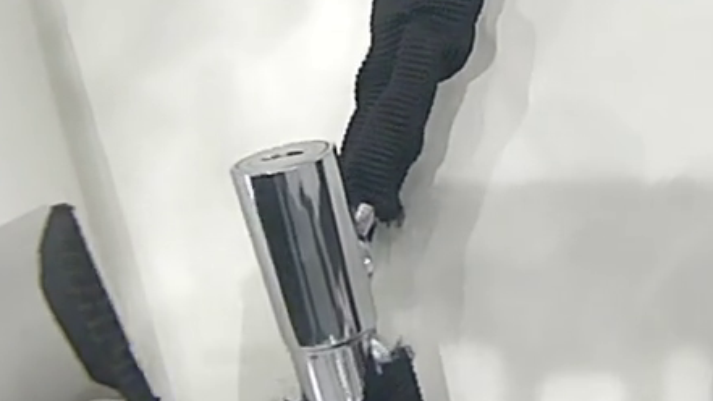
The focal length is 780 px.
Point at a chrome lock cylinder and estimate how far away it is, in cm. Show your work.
Pixel: (306, 291)
Opposite edges: (269, 293), (369, 262)
Apparent size = √((369 − 269)² + (293 − 262)²) = 105 px
Physical size ≈ 1.8 cm
Depth = focal length × physical size ÷ apparent size = 780 × 1.8 ÷ 105 = 13.4 cm
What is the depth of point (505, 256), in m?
0.17
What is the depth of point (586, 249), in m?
0.17
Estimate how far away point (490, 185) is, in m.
0.17
